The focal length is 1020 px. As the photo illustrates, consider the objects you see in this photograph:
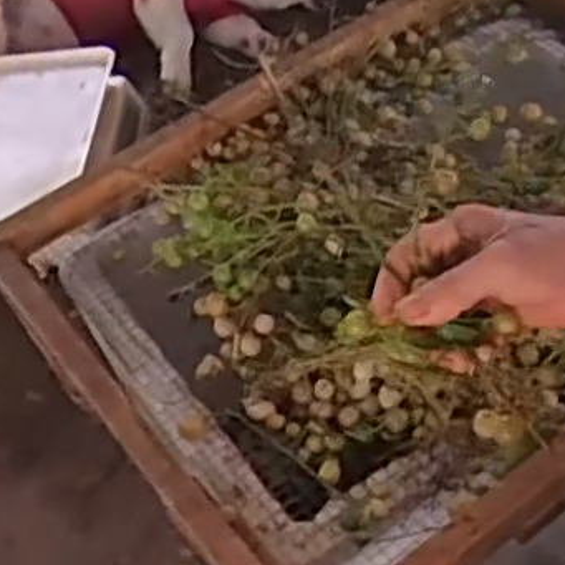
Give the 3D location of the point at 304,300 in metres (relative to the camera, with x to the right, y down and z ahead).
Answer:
(0.016, 0.013, 0.740)

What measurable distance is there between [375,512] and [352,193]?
0.920 feet

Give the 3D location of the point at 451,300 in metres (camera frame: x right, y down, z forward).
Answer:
(0.080, 0.009, 0.479)

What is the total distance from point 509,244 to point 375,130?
0.41 m

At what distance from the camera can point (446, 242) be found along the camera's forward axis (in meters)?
0.50

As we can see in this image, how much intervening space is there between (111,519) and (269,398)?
399 millimetres

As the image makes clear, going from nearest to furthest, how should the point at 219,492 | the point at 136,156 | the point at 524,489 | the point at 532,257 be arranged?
1. the point at 532,257
2. the point at 524,489
3. the point at 219,492
4. the point at 136,156

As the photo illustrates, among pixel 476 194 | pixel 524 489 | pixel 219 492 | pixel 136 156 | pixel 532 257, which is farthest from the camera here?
pixel 136 156

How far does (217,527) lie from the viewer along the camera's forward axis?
62.1 cm

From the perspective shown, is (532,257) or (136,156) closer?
(532,257)

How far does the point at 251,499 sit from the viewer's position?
66.2cm

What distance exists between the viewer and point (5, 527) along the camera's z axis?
1054 millimetres

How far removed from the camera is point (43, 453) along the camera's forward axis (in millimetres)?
1105

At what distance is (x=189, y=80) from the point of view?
1495mm

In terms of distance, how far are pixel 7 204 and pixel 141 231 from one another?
0.40 m

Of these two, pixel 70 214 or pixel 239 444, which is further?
pixel 70 214

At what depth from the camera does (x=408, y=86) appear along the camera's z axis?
90.2 cm

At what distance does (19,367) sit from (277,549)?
624 mm

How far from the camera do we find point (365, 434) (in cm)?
67.4

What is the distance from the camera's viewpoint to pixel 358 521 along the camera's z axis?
63.4cm

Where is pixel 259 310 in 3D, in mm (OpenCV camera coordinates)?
(-16, 20, 729)

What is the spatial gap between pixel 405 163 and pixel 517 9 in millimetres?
215

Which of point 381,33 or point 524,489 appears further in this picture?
point 381,33
